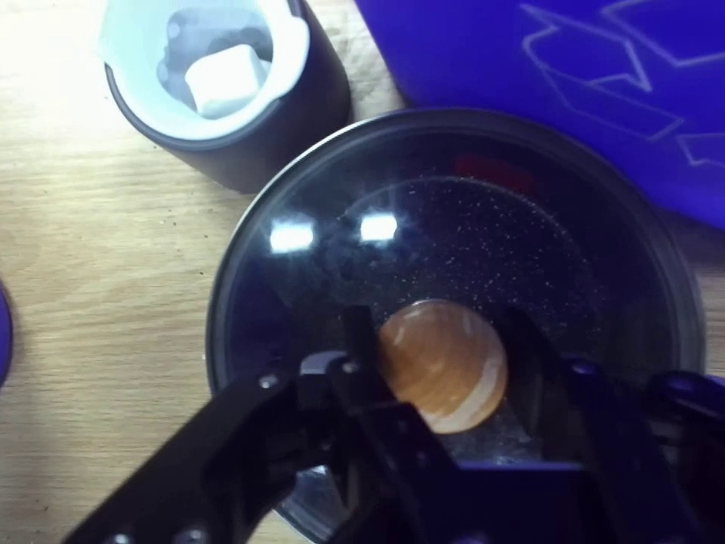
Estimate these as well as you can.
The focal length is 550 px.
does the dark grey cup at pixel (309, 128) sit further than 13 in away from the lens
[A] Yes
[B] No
[B]
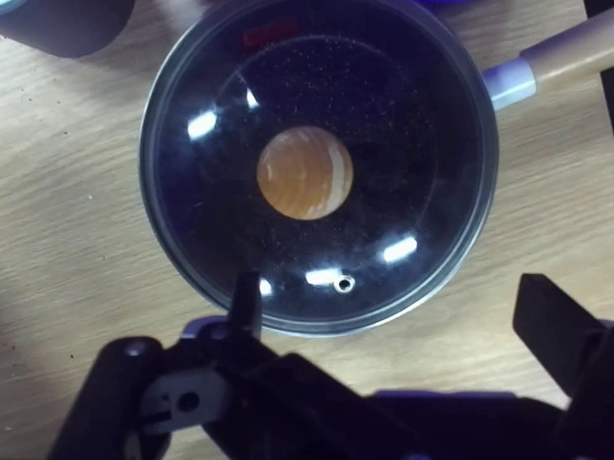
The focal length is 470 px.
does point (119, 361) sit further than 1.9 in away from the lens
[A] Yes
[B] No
[A]
